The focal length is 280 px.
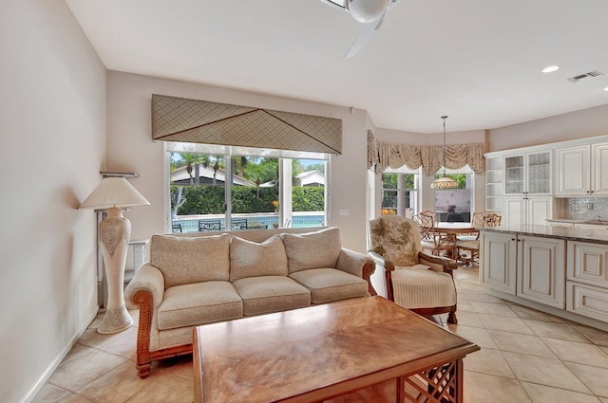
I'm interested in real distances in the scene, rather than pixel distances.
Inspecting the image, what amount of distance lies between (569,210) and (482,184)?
1.49 m

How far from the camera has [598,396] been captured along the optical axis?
173cm

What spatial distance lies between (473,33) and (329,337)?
289 cm

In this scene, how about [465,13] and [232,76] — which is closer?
[465,13]

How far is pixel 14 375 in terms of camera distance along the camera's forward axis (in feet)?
5.20

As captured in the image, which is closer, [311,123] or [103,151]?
[103,151]

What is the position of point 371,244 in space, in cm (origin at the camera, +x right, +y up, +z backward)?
(79, -50, -327)

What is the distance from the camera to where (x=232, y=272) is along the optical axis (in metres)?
2.70

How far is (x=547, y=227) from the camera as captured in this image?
11.2ft

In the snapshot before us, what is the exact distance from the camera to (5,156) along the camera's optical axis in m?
1.54

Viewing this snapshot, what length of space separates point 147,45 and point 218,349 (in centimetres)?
296

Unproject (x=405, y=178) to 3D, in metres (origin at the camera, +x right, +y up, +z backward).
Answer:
(2.32, 0.52, -6.42)

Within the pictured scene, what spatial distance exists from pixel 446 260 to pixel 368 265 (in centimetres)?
82

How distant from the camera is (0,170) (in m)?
1.49

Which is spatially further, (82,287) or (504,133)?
(504,133)

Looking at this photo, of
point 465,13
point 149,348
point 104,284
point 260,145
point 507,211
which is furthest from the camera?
point 507,211

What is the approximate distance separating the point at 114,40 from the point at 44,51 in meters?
0.97

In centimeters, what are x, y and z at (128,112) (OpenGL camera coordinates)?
(-216, 110, -344)

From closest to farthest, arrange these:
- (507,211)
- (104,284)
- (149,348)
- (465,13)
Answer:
(149,348) < (465,13) < (104,284) < (507,211)

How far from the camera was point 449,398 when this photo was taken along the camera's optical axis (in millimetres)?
1393

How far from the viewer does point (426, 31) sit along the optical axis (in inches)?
101

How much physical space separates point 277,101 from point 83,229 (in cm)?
290

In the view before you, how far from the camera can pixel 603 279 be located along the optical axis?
2.48 m
